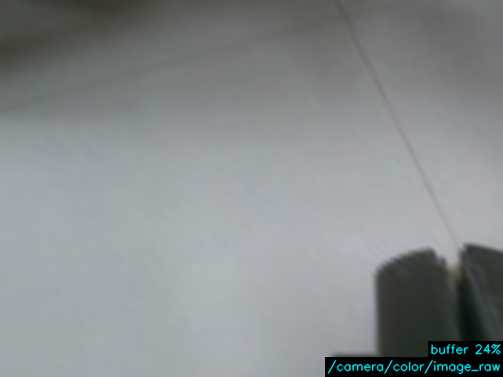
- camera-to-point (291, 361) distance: 5.6 inches
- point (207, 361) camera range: 5.7 inches
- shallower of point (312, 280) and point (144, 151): point (312, 280)
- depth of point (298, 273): 6.0 inches
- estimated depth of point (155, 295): 6.1 inches
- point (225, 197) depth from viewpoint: 6.6 inches
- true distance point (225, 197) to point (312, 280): 1.1 inches
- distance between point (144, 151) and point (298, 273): 1.9 inches
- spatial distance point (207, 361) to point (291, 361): 0.6 inches
